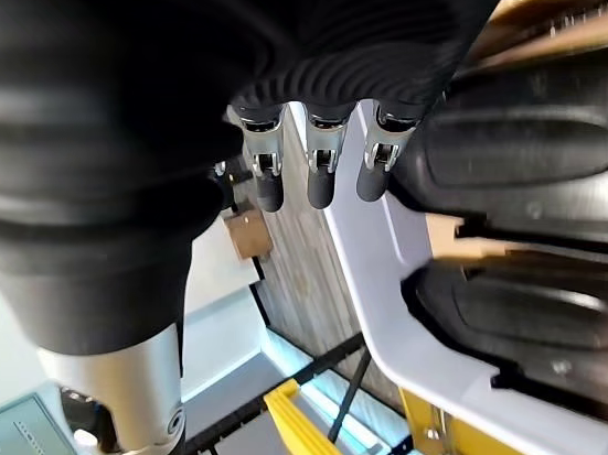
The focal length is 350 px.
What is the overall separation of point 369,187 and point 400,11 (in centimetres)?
10.5

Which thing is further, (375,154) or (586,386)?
(586,386)

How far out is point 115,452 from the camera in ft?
0.225

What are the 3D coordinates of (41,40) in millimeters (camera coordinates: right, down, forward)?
(-30, -21, 41)

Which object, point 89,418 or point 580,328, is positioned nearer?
point 89,418

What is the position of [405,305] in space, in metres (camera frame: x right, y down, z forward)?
(0.158, 0.122, 0.534)

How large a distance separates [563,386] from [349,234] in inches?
11.48

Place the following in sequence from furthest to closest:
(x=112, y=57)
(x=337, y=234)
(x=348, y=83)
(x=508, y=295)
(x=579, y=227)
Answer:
(x=337, y=234), (x=508, y=295), (x=579, y=227), (x=348, y=83), (x=112, y=57)

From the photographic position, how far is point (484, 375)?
0.416m

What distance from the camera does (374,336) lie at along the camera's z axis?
1.748ft

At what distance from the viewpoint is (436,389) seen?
437mm

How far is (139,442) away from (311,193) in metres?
0.131

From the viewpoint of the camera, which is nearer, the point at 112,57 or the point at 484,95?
the point at 112,57

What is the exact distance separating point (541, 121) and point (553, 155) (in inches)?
1.14

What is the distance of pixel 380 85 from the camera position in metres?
0.087

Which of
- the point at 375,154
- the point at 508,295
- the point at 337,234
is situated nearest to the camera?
the point at 375,154

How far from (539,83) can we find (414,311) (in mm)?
348

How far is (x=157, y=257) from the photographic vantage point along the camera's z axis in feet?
0.185

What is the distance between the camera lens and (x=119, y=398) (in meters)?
0.064

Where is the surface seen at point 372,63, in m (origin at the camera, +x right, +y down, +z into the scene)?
(0.015, -0.035, 0.078)

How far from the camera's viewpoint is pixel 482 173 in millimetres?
345

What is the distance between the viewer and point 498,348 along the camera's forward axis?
1.366 ft
